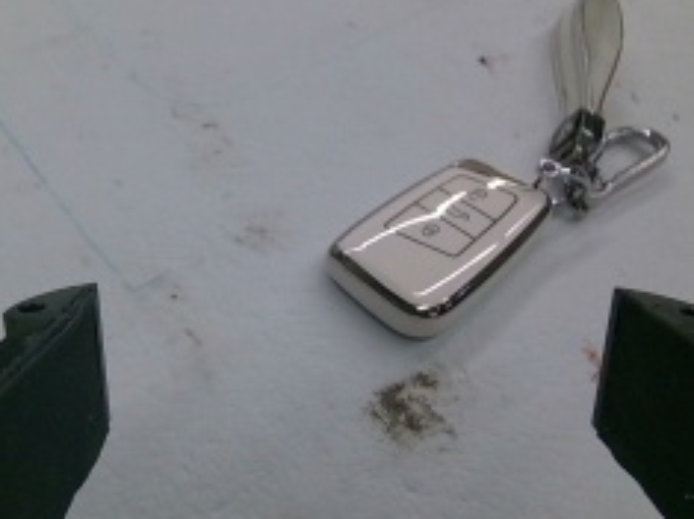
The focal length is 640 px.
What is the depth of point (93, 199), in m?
0.22
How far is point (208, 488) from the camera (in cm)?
16.1
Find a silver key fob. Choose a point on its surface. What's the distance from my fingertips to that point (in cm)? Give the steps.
Where the fingertips would meet: pixel (344, 331), depth ≈ 11.4 cm
Silver key fob: pixel (417, 258), depth ≈ 18.4 cm
Ahead = object depth − fingertip depth = 18.4 − 11.4 = 7.0 cm
Right of the fingertips ≈ 2.7 cm
Down from the fingertips ≈ -1.6 cm
Distance = √(ahead² + right² + down²) = √(7.0² + 2.7² + (-1.6)²) = 7.7 cm
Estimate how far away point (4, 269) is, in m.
0.20
